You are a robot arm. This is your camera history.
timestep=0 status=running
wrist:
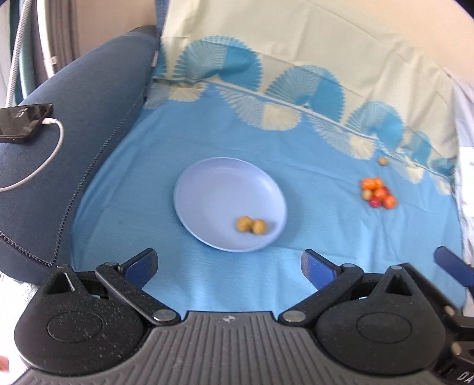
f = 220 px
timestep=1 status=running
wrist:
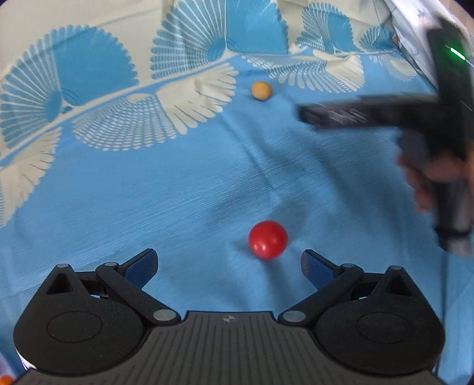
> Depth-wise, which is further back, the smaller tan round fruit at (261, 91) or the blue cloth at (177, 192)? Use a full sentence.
In this photo, of the smaller tan round fruit at (261, 91) and the blue cloth at (177, 192), the more distant one is the smaller tan round fruit.
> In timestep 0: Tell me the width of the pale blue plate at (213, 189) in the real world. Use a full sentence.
The physical width of the pale blue plate at (213, 189) comes out to 7.9 in.
